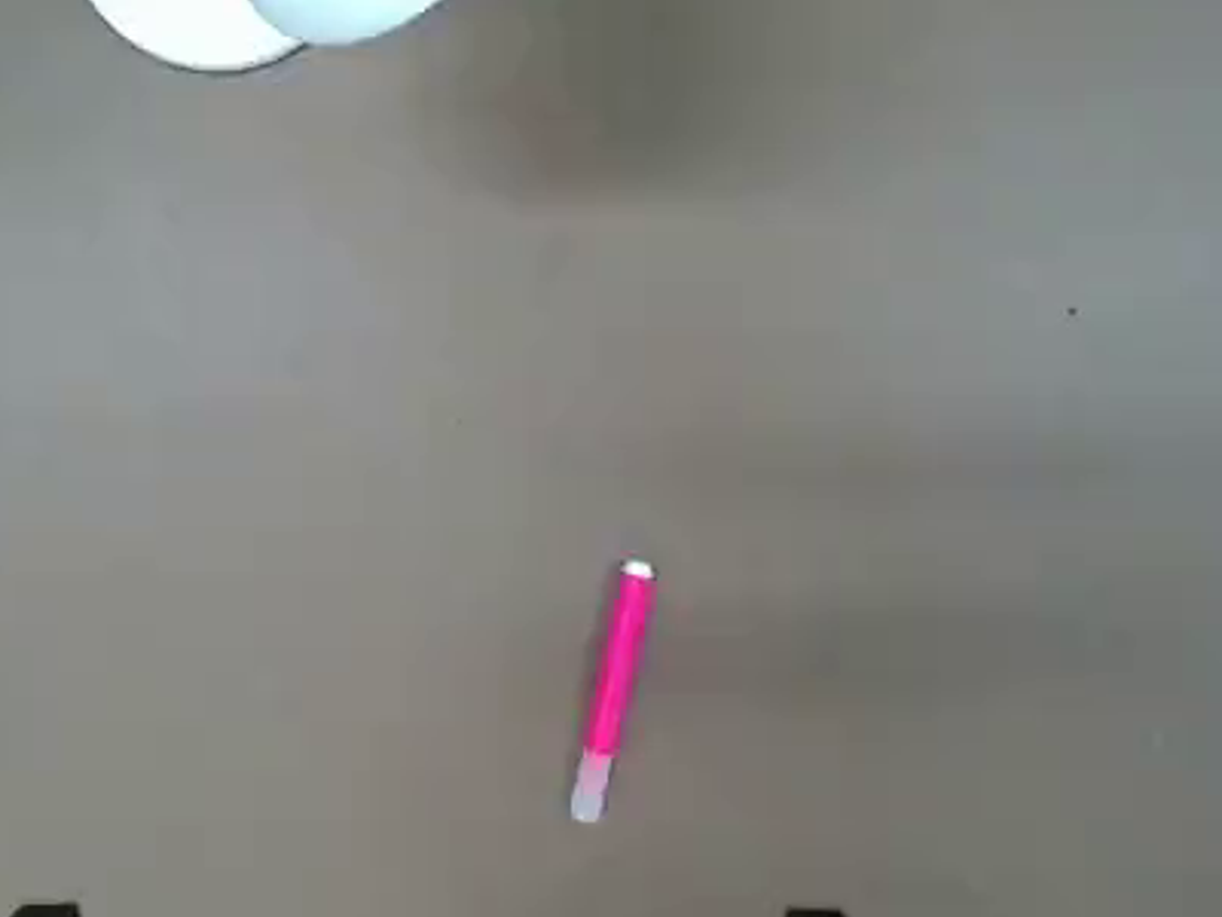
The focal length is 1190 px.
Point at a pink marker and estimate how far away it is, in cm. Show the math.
Position in the image: (636, 579)
Edges: (585, 819), (642, 559)
Span in the image = √((642 - 585)² + (819 - 559)²) = 266 px
Physical span ≈ 13.4 cm
Depth = focal length × physical span / span in the image = 1190 × 13.4 / 266 = 59.9 cm
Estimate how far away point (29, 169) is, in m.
0.558
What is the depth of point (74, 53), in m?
0.551
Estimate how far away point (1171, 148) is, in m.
0.558
